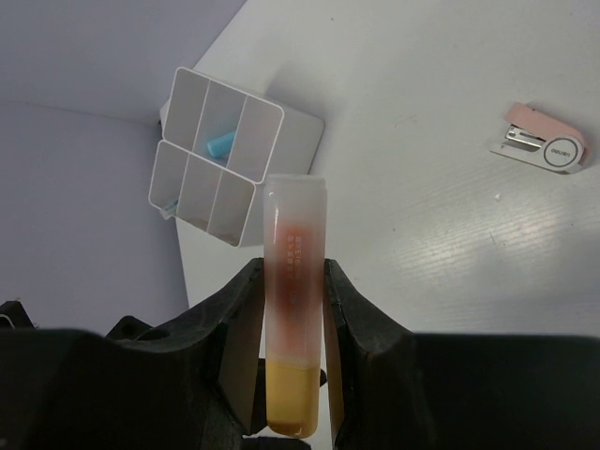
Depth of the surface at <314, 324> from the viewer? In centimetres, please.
14.7 cm
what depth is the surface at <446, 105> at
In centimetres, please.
34.6 cm
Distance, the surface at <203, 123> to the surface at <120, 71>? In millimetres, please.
334 mm
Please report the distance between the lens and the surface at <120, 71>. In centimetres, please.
66.4 cm
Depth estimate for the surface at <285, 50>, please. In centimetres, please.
50.9 cm
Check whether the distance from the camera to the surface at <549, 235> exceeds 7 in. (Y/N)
Y
